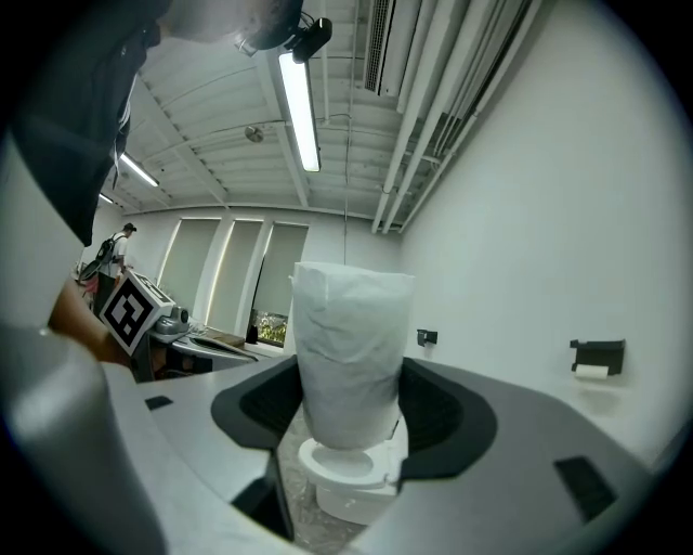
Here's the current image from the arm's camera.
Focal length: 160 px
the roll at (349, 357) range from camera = 0.09 m
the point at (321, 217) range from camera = 2.70 m
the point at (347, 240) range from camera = 2.62 m
